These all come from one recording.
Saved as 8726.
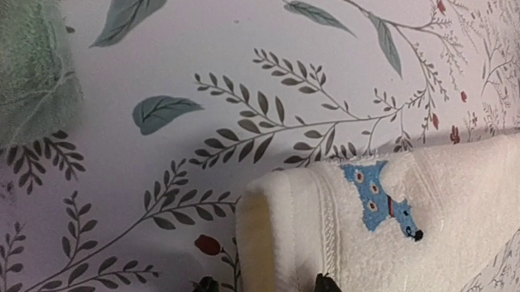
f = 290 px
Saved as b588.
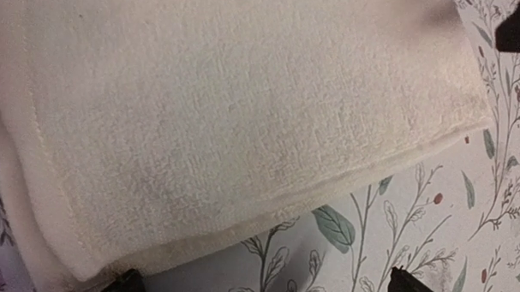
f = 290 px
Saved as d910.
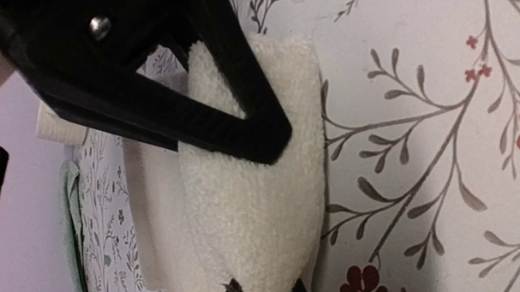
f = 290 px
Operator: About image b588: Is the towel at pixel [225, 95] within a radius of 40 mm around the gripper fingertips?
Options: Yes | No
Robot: No
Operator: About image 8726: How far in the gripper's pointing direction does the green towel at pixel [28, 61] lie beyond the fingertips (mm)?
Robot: 8 mm
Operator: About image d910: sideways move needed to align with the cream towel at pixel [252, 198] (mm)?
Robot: left: 4 mm
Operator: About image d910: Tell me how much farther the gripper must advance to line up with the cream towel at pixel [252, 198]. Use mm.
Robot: 8 mm
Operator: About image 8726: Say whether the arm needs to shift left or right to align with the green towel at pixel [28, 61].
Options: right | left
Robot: left
